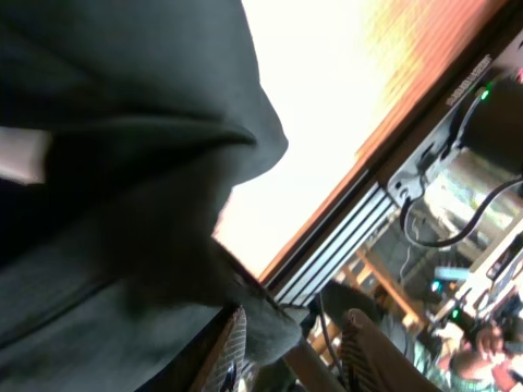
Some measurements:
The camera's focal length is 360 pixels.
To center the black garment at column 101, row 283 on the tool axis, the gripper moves 7.7 cm left and 2.1 cm down.
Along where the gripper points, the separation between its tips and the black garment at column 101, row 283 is 4.1 cm.
